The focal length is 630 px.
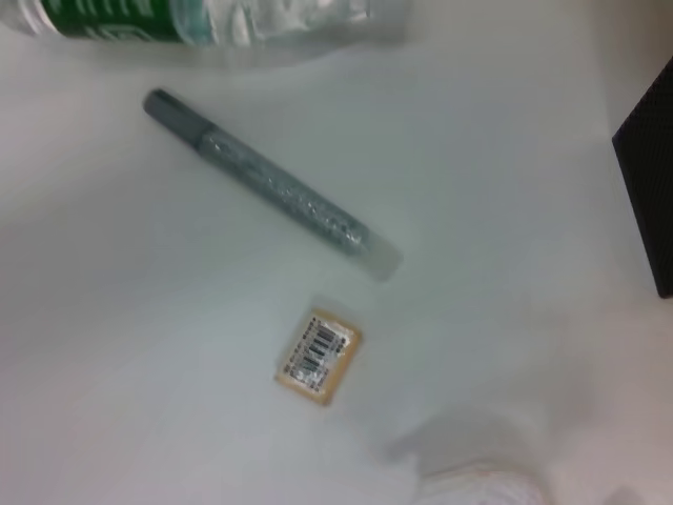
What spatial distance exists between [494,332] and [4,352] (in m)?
0.20

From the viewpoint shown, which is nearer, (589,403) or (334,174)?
(589,403)

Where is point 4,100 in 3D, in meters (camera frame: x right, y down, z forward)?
(-0.157, -0.071, 0.299)

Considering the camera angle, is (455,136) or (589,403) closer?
(589,403)

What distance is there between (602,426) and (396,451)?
7.6 cm

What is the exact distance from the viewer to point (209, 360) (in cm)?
25.5

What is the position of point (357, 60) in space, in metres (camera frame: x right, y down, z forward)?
(0.006, -0.088, 0.291)

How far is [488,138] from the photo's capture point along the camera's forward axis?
27.5 centimetres

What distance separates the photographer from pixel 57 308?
26.6cm

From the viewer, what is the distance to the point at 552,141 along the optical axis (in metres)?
0.27

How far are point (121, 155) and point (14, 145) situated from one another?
0.166 ft

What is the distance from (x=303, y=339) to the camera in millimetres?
241

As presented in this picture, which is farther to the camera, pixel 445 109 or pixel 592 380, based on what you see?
pixel 445 109

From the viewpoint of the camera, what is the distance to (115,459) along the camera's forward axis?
9.69 inches

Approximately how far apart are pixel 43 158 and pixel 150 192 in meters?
0.05

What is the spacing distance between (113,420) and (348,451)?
0.09 meters

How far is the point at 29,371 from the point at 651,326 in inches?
9.67

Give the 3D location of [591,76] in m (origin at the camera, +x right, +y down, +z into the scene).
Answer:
(0.108, -0.077, 0.280)

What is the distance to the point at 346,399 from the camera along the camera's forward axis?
24.7 cm

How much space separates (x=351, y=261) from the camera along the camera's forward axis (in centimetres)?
26.3

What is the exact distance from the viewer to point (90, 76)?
29.9cm
